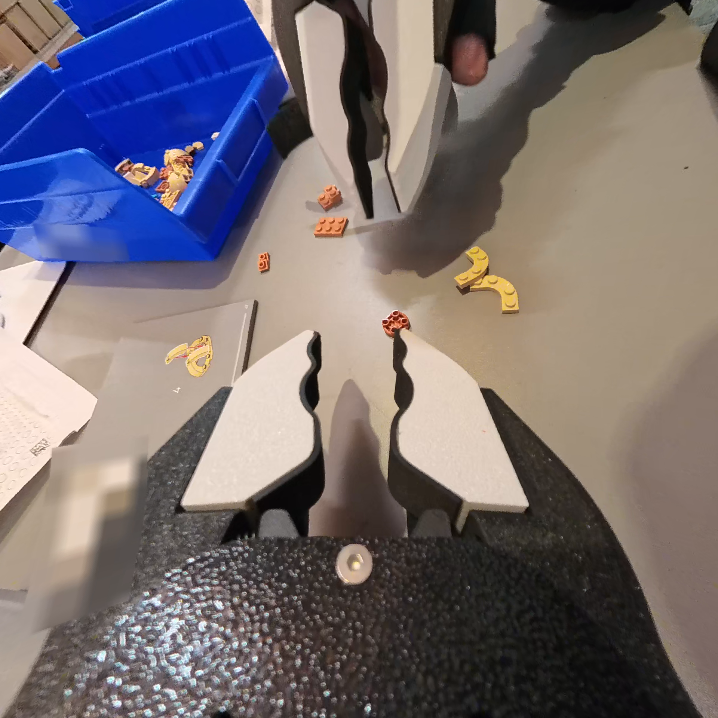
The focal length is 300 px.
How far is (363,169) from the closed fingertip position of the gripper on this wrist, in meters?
0.091

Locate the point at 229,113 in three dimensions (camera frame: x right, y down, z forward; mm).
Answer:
(-141, -267, 328)

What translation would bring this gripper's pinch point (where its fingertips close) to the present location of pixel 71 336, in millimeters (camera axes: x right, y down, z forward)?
(-264, -10, 135)

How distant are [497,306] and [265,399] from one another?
13.7cm

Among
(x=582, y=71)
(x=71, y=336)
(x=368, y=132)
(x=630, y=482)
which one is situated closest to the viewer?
(x=630, y=482)

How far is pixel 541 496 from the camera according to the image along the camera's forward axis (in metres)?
0.064

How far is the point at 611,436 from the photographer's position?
0.127 meters

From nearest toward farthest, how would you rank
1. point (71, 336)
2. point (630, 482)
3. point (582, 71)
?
point (630, 482) → point (582, 71) → point (71, 336)

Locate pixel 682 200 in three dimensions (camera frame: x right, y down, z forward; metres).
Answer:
(0.171, -0.084, 0.160)

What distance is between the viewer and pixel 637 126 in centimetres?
18.7

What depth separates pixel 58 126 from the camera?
354 millimetres

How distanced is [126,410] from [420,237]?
0.782 ft

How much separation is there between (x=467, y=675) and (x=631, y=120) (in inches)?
11.44

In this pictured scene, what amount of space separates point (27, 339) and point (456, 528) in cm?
42.6

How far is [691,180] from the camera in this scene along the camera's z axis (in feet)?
0.532

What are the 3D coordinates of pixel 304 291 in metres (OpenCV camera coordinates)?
(-0.039, -0.048, 0.215)

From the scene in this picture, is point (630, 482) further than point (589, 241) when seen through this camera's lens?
No

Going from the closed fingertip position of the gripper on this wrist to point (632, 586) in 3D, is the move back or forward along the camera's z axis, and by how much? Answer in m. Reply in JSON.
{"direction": "back", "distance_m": 0.092}

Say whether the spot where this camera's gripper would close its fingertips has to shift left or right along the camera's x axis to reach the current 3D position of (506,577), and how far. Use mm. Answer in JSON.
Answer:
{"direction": "right", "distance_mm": 24}

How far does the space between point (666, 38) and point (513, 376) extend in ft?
0.907

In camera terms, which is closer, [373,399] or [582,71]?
[373,399]

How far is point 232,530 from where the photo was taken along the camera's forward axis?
59 millimetres

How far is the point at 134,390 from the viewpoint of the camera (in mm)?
220

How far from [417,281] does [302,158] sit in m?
0.194

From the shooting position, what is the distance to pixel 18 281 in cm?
35.0

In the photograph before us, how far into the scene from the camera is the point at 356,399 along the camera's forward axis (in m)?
0.169

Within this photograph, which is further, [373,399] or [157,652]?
[373,399]
